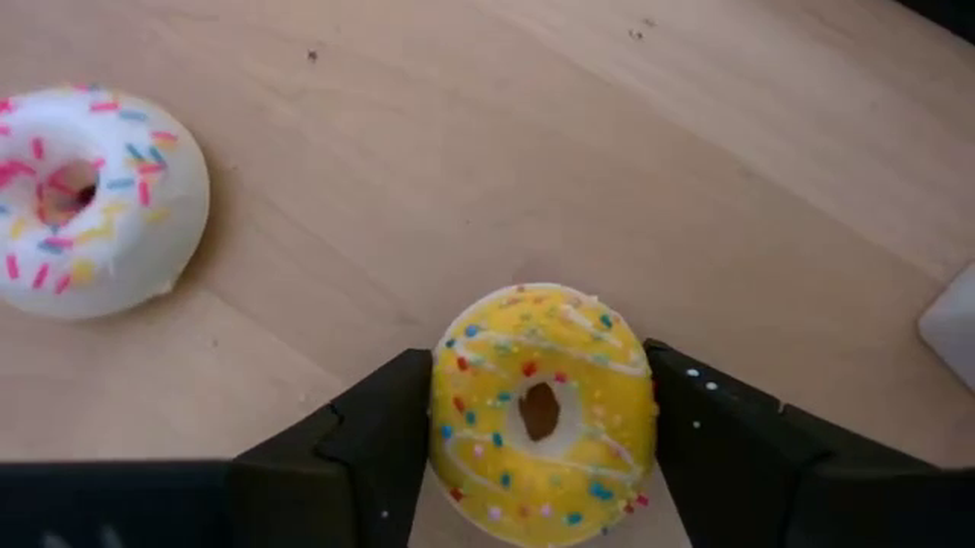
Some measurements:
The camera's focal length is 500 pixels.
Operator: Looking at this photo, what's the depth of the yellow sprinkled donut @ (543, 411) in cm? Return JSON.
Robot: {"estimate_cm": 9.5}
